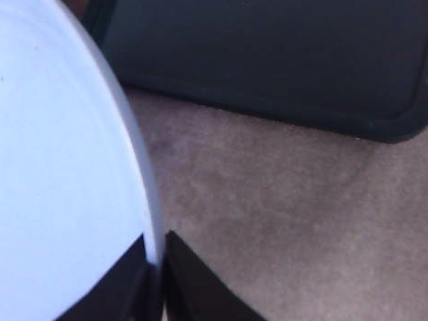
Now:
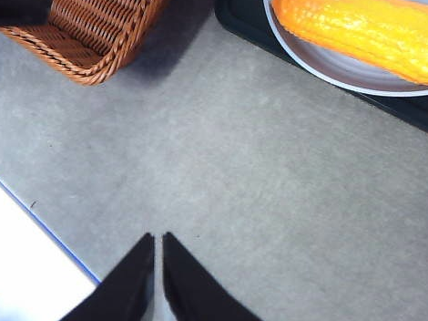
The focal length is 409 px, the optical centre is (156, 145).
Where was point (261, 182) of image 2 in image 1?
hidden
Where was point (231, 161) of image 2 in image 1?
hidden
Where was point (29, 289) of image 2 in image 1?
out of view
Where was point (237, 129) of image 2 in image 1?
hidden
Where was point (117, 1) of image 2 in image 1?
out of view
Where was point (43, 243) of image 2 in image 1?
out of view
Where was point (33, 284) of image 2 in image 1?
out of view
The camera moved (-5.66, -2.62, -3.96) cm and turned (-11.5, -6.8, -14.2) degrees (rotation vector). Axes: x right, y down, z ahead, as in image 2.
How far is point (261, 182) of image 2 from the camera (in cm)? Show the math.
Match in image 1: hidden, so can't triangulate
Depth ≈ 32.8 cm
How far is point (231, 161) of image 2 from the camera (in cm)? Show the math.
Match in image 1: hidden, so can't triangulate
Depth ≈ 34.2 cm
